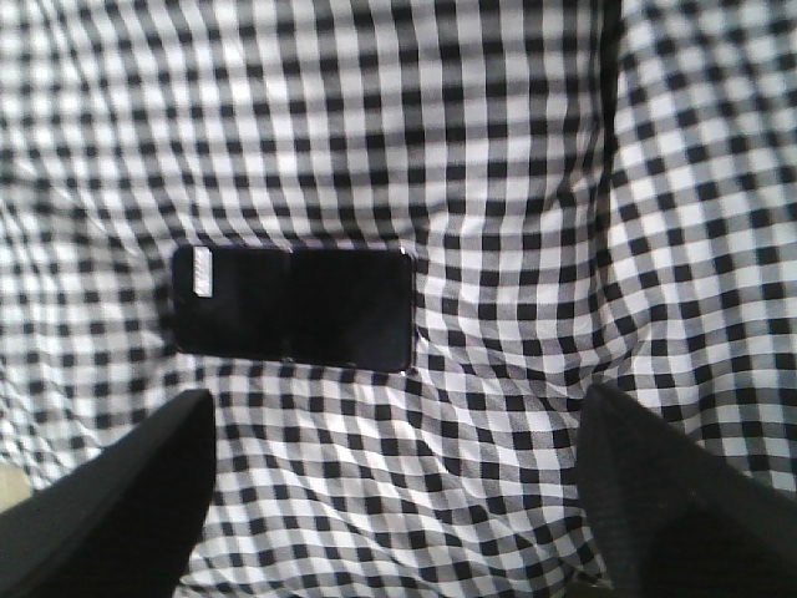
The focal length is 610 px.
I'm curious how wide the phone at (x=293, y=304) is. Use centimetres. Approximately 6.9 centimetres.
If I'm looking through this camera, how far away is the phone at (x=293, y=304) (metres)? About 0.387 metres.
